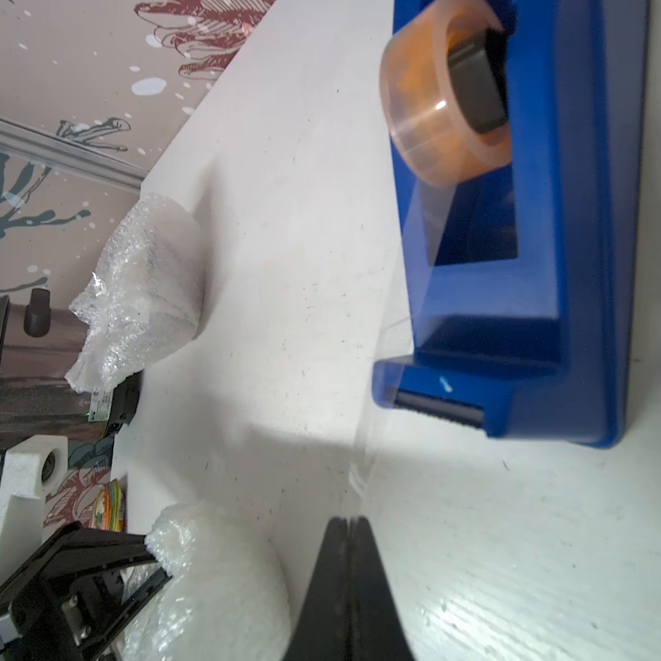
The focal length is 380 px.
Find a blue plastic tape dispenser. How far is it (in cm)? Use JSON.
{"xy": [567, 253], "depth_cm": 9.5}
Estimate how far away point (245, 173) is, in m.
0.368
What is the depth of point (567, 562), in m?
0.130
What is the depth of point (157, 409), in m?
0.506
